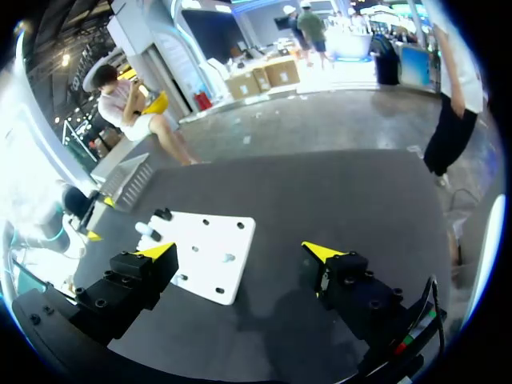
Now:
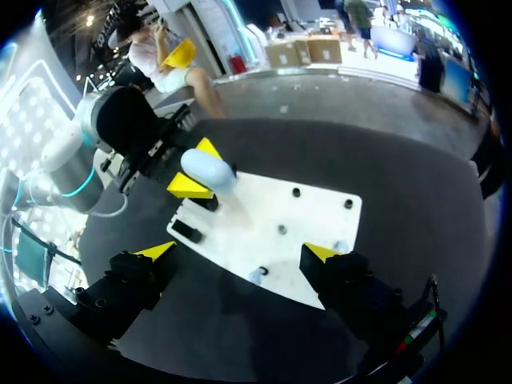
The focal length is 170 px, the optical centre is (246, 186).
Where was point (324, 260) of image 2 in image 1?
on the gripper
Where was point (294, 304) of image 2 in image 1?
[206, 301]
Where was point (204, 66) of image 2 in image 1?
[172, 106]
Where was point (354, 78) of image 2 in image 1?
[312, 94]
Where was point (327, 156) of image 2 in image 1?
[236, 189]
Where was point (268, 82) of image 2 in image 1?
[232, 114]
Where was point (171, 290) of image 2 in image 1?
hidden
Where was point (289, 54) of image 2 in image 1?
[248, 83]
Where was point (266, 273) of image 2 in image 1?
[186, 279]
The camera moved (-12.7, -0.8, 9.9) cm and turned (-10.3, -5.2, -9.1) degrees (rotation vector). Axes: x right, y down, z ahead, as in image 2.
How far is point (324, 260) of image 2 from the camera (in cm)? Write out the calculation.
Same point in image 1: it moves with the camera, so can't triangulate
Depth ≈ 8.1 cm
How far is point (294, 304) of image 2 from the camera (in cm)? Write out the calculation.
Same point in image 1: (206, 301)
Lens distortion: too large to triangulate
Depth ≈ 16.4 cm
